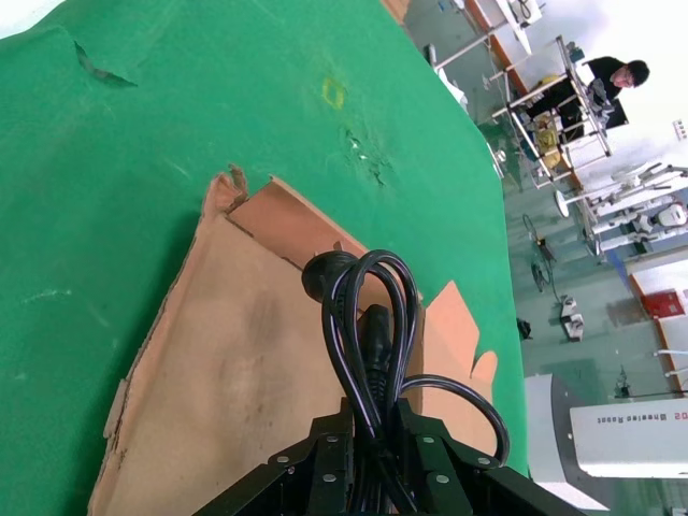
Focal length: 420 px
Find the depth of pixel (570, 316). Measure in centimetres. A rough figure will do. 355 cm.
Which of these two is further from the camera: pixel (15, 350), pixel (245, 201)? Pixel (245, 201).
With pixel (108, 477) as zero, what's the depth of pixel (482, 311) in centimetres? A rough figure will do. 40 cm.
